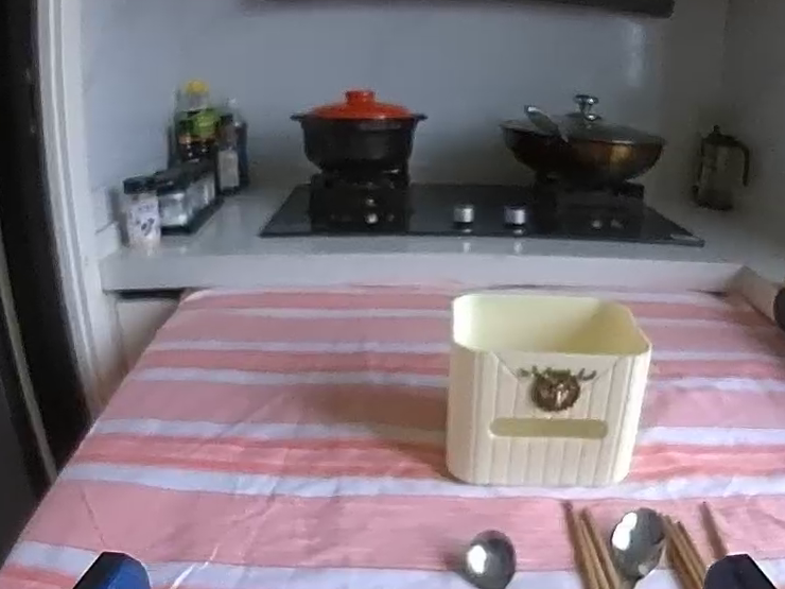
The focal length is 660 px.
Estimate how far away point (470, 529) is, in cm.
49.5
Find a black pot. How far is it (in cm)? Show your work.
Position in the image: (362, 132)
Edge pixels: (302, 130), (414, 130)
Span in pixels = 414 − 302 = 112 px
Actual span ≈ 20.2 cm
Distance from the camera = focal length × actual span ÷ span in pixels = 660 × 20.2 ÷ 112 = 119.0 cm
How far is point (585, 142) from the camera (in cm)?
105.2
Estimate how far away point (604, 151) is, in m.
1.068
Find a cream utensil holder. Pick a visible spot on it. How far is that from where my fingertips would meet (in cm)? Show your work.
Where the fingertips would meet: pixel (423, 543), depth ≈ 13.1 cm
Cream utensil holder: pixel (544, 376), depth ≈ 49.8 cm
Ahead = object depth − fingertip depth = 49.8 − 13.1 = 36.7 cm
Right of the fingertips ≈ 9.3 cm
Down from the fingertips ≈ -3.2 cm
Distance = √(ahead² + right² + down²) = √(36.7² + 9.3² + (-3.2)²) = 38.0 cm
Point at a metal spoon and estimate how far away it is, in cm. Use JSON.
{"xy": [491, 558], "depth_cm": 44.7}
